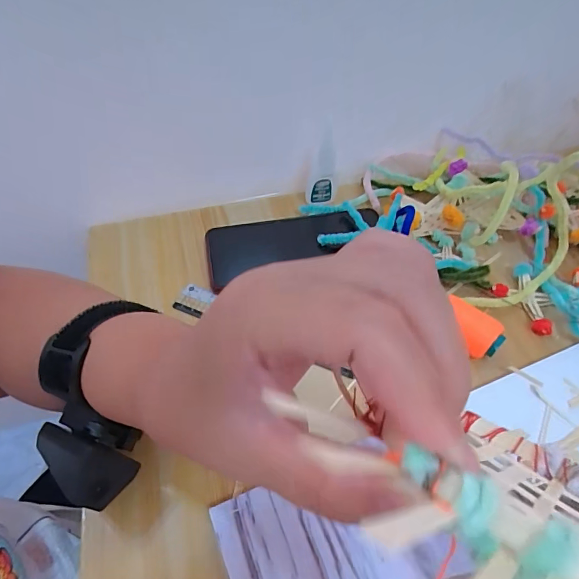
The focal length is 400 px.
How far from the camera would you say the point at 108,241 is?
16.00 inches

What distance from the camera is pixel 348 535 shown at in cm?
21.9

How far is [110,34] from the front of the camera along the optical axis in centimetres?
20.2

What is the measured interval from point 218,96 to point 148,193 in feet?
0.588

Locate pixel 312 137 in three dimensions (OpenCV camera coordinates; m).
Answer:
(0.018, -0.127, 0.360)

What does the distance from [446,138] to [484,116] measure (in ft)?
0.164

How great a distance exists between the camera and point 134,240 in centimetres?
40.8

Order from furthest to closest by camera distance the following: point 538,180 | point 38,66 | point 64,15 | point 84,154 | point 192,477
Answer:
point 538,180
point 84,154
point 38,66
point 192,477
point 64,15

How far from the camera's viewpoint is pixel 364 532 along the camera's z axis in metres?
0.220

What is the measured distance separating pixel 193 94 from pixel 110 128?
100 millimetres

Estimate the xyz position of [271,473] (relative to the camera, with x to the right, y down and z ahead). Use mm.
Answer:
(-5, 55, 114)

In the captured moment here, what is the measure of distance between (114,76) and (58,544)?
0.296 meters

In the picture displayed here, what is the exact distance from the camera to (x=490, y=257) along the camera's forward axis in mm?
377

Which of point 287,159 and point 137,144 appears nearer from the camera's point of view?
point 137,144

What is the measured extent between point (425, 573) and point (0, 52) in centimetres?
41.7

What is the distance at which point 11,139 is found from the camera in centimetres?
35.6

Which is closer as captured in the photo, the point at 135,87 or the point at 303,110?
the point at 135,87

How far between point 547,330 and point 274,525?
25.1 cm

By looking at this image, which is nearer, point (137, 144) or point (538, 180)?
point (137, 144)

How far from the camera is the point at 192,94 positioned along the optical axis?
256mm

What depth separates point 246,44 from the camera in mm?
191

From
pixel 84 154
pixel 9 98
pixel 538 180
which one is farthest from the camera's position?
pixel 538 180

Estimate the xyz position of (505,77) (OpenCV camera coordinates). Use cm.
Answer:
(21.2, -20.6, 43.5)
